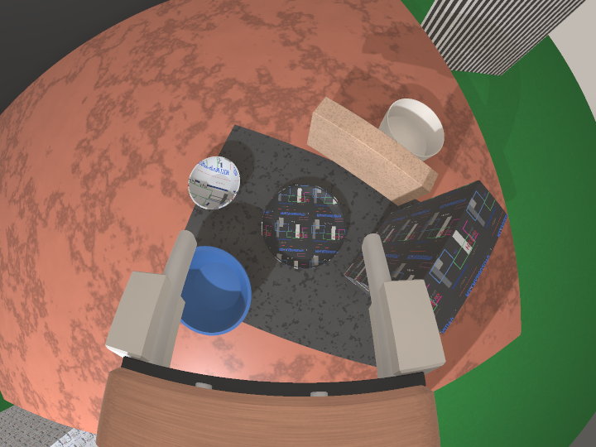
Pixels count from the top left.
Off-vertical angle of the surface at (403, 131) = 90°
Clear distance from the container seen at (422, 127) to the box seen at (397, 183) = 3 cm
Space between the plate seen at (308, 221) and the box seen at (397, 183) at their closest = 5 cm
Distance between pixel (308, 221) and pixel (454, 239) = 24 cm
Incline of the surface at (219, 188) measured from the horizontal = 0°
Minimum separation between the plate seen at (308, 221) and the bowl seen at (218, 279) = 5 cm
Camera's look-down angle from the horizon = 84°
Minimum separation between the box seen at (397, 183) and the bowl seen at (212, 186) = 12 cm
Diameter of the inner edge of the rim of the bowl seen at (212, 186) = 8 cm
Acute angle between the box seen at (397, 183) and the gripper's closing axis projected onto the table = 33°
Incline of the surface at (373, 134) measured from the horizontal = 0°
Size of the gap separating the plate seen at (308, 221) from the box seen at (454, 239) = 3 cm
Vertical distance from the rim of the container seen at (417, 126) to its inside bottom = 6 cm
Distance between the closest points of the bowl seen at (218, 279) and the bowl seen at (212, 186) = 6 cm
